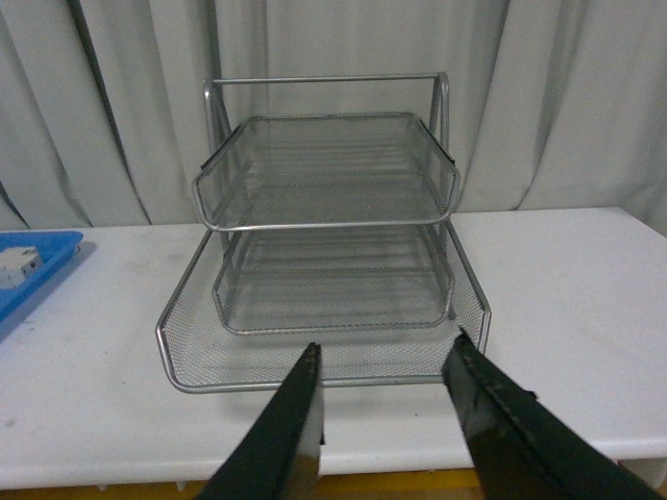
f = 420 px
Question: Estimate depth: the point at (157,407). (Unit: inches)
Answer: 16.0

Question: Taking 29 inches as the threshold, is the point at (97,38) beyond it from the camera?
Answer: No

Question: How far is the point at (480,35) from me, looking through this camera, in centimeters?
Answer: 59.9

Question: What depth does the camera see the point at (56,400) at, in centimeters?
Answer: 42.0

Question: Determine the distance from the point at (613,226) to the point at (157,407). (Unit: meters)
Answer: 0.739

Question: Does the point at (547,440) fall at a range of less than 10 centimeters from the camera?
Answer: Yes

